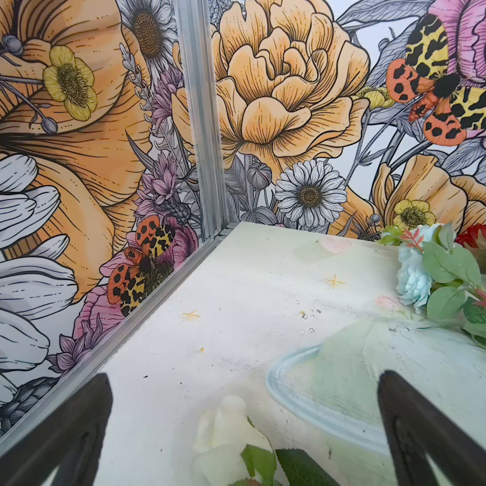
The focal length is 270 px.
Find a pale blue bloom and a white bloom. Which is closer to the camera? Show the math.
Pale blue bloom: at (414, 282), depth: about 29.8 cm
White bloom: at (309, 186), depth: about 46.6 cm
Comparison: 29.8 < 46.6
Answer: pale blue bloom
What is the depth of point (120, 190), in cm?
36.4
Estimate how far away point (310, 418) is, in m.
0.227
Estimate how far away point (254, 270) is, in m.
0.406
